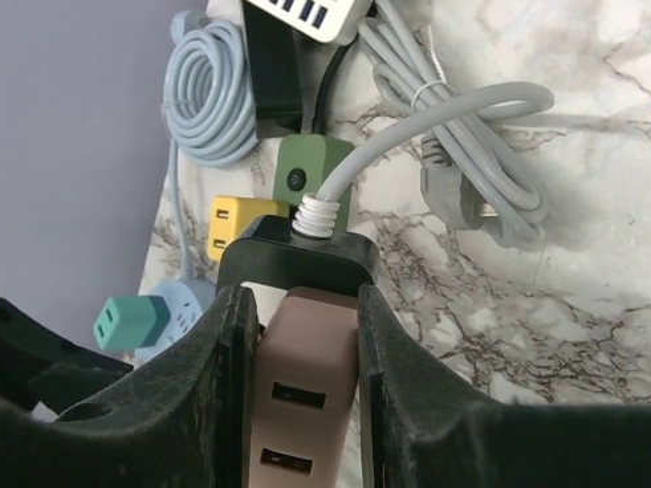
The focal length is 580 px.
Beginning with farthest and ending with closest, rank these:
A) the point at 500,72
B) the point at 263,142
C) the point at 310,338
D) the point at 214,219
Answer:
1. the point at 263,142
2. the point at 214,219
3. the point at 500,72
4. the point at 310,338

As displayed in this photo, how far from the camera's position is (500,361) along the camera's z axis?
305 mm

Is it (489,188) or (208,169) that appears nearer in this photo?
(489,188)

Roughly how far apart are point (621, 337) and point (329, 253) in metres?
0.169

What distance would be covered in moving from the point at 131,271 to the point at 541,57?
45.1 centimetres

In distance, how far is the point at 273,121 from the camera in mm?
373

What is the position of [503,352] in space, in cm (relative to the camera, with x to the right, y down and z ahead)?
(9.4, 5.7, 30.5)

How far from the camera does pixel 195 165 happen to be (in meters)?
0.512

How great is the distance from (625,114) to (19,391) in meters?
0.310

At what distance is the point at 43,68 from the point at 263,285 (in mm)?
415

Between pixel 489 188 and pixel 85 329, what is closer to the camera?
pixel 489 188

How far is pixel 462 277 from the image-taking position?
12.75 inches

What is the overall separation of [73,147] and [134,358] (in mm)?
199

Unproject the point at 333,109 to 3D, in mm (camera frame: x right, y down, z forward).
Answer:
(6, -94, 401)

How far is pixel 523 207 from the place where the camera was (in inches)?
11.05

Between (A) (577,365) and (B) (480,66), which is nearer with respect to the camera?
(A) (577,365)

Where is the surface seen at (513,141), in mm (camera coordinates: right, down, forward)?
(101, -55, 307)

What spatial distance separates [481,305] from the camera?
31.4 centimetres

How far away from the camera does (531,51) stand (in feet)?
0.998

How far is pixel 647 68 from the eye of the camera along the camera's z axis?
264 millimetres

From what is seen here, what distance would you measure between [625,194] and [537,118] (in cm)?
6.1

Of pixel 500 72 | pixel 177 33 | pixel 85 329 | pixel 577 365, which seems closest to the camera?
pixel 577 365

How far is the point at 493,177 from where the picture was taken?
0.280 m
